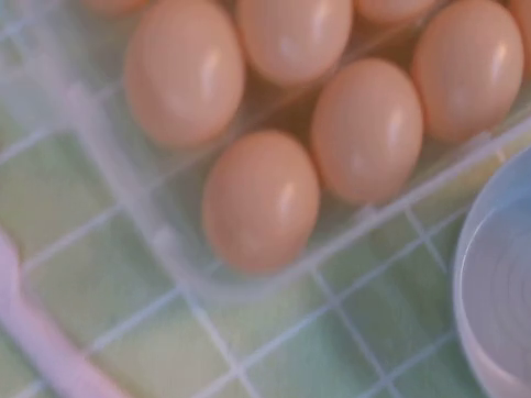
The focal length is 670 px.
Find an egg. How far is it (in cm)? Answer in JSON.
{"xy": [467, 59], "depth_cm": 24.8}
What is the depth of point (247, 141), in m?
0.25
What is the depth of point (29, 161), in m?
0.27
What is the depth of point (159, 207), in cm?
27.8
